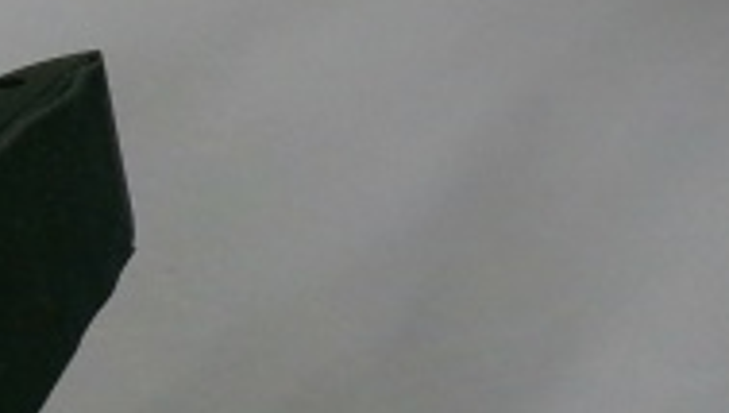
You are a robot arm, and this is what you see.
the surface at x=696, y=357 distance from lens (inches):
6.5
the surface at x=318, y=75 distance from lens (inches):
7.6
the surface at x=646, y=384 distance from lens (inches):
6.3
the surface at x=476, y=241 distance from lens (inches):
6.9
the surface at x=592, y=326 distance from lens (inches):
6.6
the surface at x=723, y=384 distance from lens (inches):
6.4
